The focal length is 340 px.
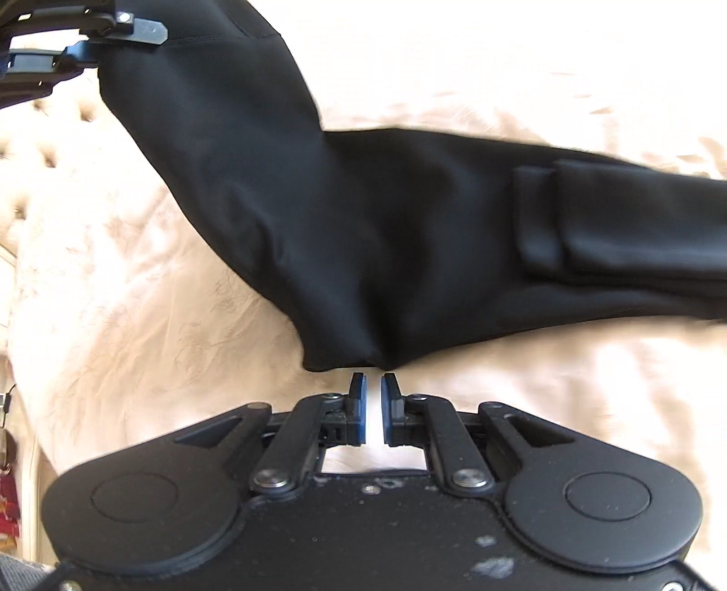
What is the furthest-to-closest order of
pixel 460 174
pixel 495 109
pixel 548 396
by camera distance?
1. pixel 495 109
2. pixel 460 174
3. pixel 548 396

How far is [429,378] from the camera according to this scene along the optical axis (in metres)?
0.191

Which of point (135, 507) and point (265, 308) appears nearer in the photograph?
point (135, 507)

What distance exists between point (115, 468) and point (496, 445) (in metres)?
0.086

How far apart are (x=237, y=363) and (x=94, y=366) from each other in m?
0.206

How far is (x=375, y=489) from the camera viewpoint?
0.054 metres

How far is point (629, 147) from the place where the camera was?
212mm

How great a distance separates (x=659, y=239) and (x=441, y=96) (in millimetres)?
247

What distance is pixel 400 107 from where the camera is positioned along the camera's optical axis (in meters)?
0.308

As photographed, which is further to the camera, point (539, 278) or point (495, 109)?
point (495, 109)

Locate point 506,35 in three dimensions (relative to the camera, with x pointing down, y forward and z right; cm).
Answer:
(-36.8, 34.0, 18.8)

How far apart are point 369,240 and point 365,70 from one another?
0.300 m

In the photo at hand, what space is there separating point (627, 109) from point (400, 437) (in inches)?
14.22

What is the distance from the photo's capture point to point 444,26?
399 millimetres

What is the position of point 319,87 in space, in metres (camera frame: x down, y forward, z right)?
(-0.282, 0.385, -0.070)

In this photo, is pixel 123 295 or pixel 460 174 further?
pixel 123 295

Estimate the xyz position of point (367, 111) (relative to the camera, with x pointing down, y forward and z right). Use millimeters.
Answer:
(-198, 321, -5)

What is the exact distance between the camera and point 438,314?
7.74 inches

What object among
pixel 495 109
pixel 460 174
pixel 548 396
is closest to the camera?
pixel 548 396

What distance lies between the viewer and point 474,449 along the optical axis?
0.065m

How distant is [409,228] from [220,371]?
0.173 metres

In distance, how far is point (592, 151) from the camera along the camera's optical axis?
222 millimetres

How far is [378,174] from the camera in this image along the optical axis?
248 millimetres
